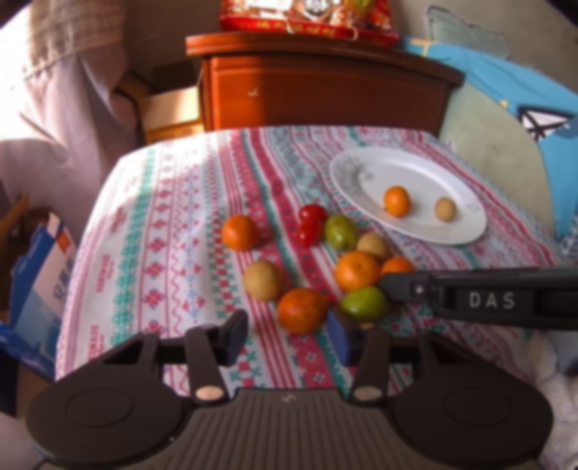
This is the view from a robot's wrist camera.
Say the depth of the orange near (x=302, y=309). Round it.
0.16 metres.
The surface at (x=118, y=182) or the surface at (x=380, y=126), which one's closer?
The surface at (x=118, y=182).
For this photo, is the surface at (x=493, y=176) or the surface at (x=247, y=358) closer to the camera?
The surface at (x=247, y=358).
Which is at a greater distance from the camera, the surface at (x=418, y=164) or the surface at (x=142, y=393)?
The surface at (x=418, y=164).
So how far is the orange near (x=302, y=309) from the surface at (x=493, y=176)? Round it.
0.44 metres.
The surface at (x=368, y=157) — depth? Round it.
0.35 metres.
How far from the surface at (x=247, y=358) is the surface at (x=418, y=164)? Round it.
0.34 metres.
